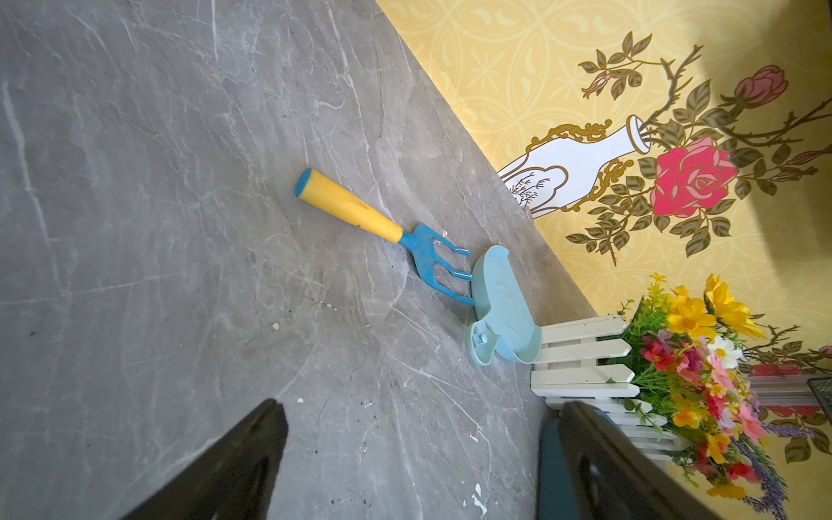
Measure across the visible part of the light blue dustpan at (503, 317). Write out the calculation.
Actual size ≈ 14.8 cm
Edges: (503, 247), (503, 356)
Size in the image = 356 - 247 = 109 px
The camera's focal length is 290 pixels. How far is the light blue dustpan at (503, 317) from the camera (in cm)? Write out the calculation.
Distance from the camera = focal length * actual size / size in the image = 290 * 14.8 / 109 = 39.4 cm
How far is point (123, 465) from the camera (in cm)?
13.8
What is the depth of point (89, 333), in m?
0.143
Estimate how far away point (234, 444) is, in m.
0.075
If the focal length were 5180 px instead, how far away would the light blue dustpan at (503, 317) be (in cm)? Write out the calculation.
Distance from the camera = focal length * actual size / size in the image = 5180 * 14.8 / 109 = 703.3 cm
